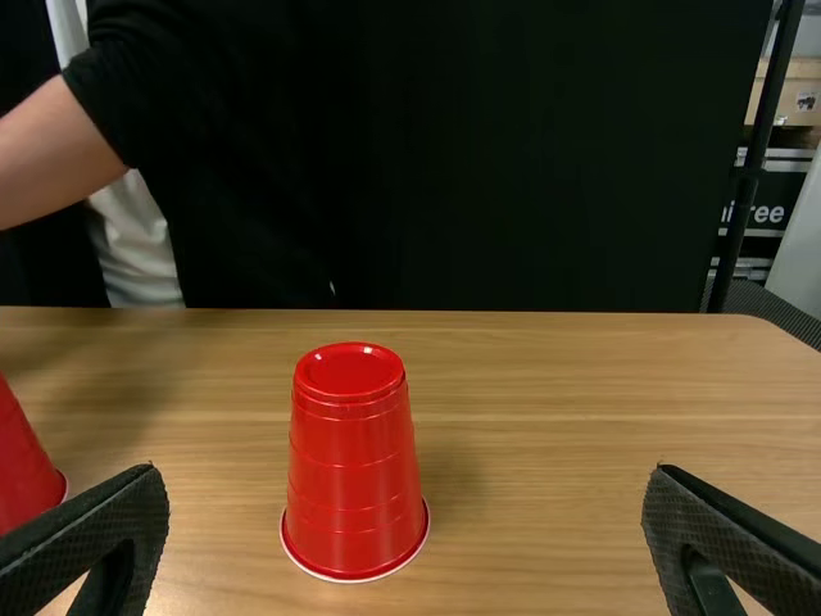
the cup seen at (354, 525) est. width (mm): 73
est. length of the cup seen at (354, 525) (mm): 138
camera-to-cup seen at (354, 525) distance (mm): 278
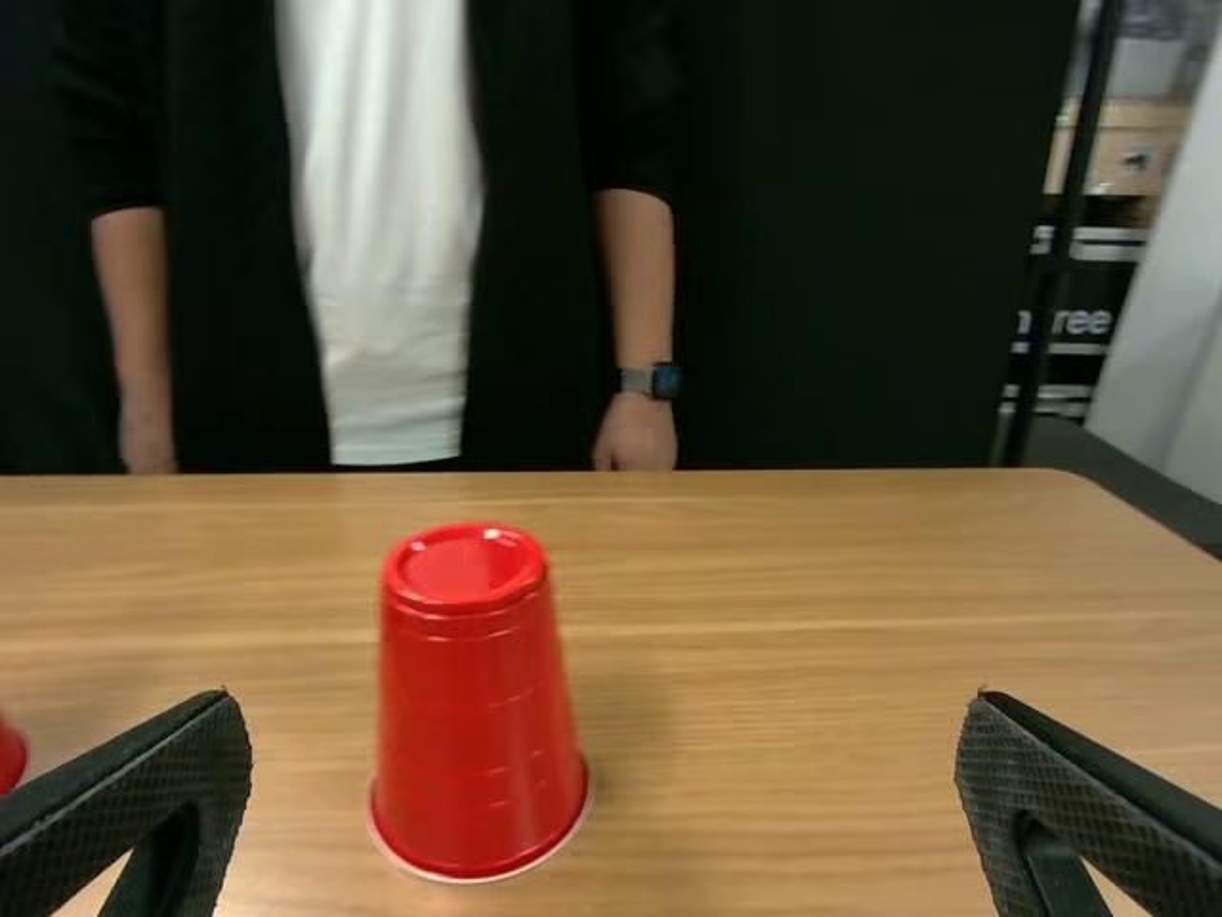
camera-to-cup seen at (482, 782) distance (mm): 276
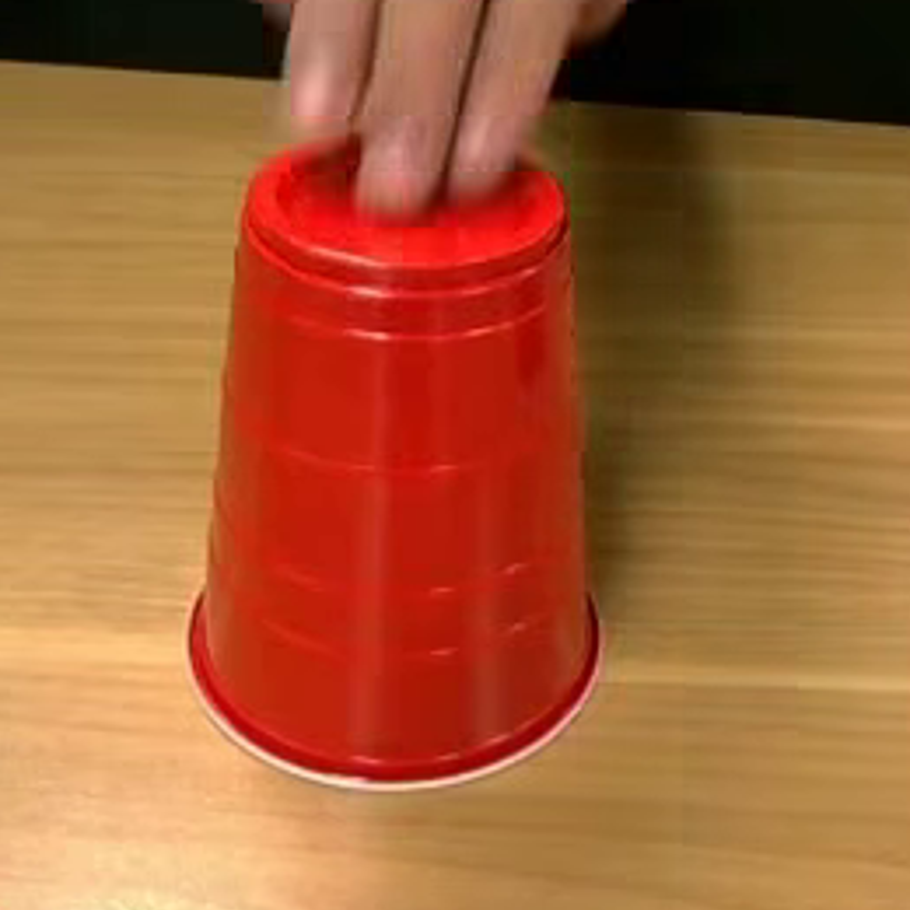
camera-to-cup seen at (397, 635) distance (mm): 265
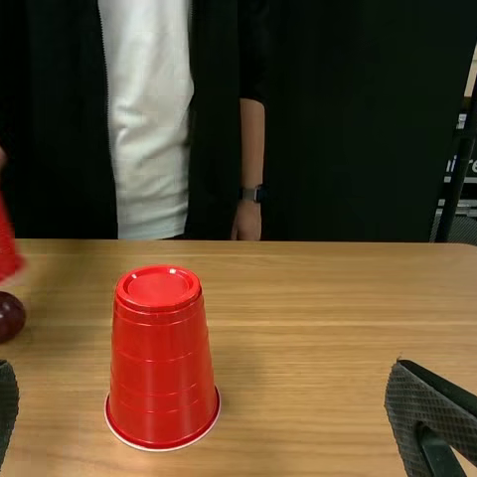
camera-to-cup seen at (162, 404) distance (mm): 278
